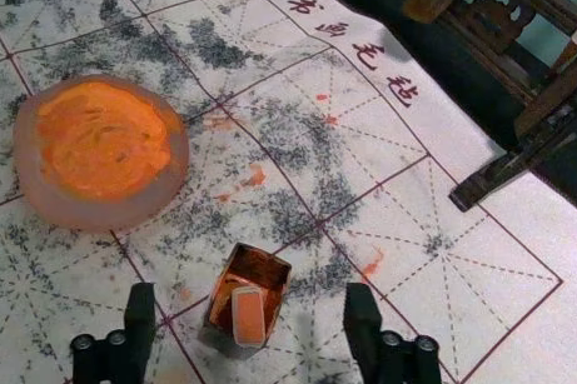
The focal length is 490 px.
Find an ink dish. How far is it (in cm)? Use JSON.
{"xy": [69, 209], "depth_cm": 24.8}
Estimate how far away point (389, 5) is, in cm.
40.2
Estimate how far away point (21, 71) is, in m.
0.312
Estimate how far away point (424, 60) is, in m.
0.364
